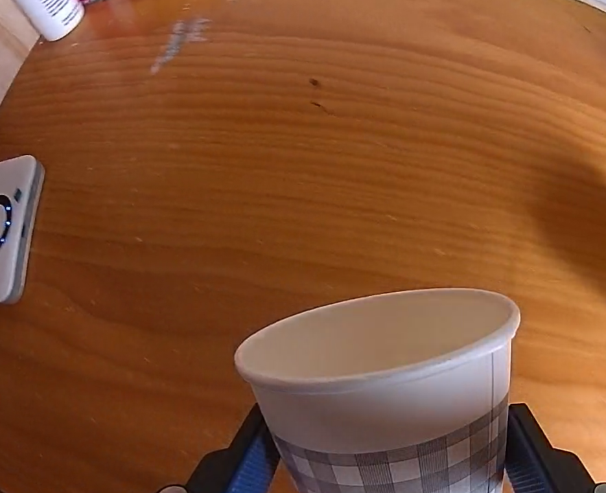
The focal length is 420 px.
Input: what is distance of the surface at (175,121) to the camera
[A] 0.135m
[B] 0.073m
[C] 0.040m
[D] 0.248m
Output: D
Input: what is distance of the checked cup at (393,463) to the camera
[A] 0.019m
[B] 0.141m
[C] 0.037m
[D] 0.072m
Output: D
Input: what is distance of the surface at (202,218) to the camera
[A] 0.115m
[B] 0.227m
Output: B
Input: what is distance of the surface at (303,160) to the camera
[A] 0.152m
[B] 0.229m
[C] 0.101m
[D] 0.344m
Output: B
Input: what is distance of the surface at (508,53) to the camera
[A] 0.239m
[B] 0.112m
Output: A
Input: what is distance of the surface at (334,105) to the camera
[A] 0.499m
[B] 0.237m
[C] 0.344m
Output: B
